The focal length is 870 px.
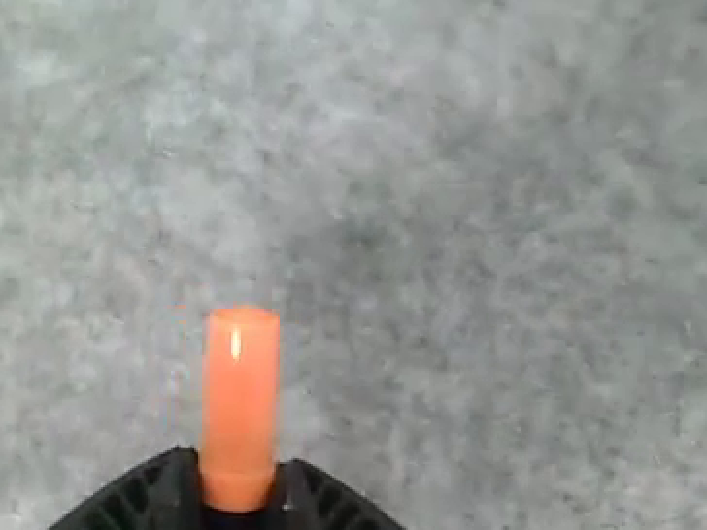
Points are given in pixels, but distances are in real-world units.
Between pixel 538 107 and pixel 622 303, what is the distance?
0.04 m

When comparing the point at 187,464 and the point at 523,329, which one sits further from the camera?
the point at 523,329

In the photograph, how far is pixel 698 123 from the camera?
0.18 m

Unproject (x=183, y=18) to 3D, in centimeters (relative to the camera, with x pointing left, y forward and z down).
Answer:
(3.0, 15.6, -4.3)

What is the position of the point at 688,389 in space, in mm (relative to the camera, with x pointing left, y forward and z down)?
(-67, 180, 25)

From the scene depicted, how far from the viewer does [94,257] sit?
0.513 ft

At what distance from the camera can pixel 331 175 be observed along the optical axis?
0.535 feet

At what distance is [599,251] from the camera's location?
17.4 centimetres

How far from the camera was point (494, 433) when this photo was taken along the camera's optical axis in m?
0.17

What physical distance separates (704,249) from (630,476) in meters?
0.05

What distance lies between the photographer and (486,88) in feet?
0.55

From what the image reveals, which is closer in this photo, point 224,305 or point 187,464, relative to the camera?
point 187,464

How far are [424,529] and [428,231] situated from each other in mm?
59

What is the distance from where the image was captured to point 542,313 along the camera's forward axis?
0.568 ft

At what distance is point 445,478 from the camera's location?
172 mm

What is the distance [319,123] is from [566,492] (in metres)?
0.09

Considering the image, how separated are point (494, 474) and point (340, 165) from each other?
0.07 m

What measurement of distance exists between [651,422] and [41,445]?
0.12 m

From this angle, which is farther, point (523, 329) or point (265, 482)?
point (523, 329)

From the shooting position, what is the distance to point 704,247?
0.18 metres

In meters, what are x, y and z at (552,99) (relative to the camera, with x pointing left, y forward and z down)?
(-0.037, 0.170, -0.031)
